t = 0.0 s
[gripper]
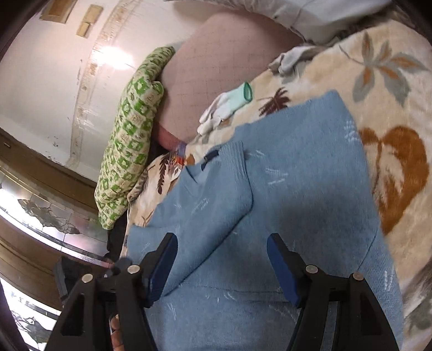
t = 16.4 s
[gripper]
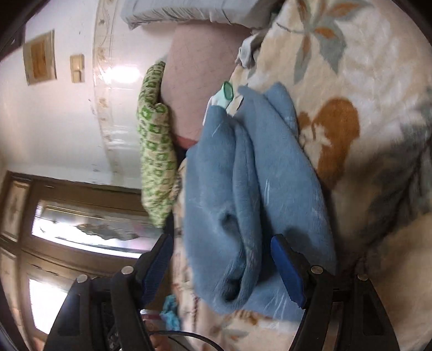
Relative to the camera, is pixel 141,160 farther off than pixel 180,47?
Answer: yes
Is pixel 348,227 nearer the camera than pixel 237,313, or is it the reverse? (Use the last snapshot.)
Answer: pixel 348,227
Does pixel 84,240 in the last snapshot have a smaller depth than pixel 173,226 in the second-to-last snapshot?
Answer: no
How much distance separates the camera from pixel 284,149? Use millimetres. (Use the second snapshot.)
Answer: 139mm
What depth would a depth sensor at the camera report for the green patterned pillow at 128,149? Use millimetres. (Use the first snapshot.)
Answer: 463mm
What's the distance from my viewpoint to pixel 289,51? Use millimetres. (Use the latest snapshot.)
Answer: 175mm
